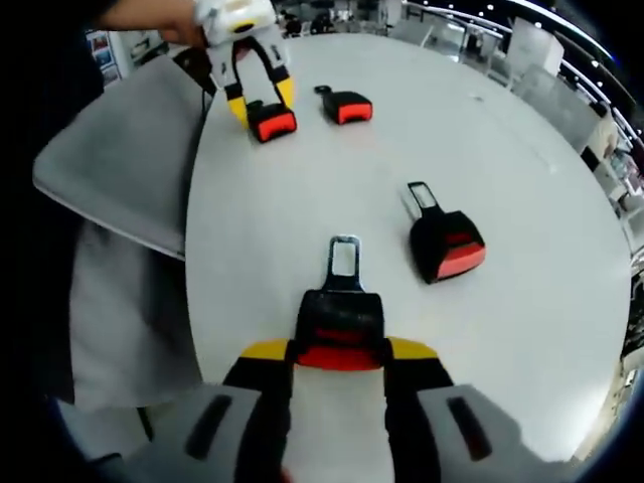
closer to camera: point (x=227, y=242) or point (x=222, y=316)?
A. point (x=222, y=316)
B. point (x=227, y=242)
A.

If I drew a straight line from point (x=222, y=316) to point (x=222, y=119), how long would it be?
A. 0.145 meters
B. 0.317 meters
B.

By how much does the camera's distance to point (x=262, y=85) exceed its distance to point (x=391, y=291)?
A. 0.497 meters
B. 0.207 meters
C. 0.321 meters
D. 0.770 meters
B.

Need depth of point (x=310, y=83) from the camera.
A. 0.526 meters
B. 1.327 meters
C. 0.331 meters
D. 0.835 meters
C.

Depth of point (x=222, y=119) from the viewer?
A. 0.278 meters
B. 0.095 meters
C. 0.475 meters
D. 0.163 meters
A.

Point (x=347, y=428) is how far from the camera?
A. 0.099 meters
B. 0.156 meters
A.

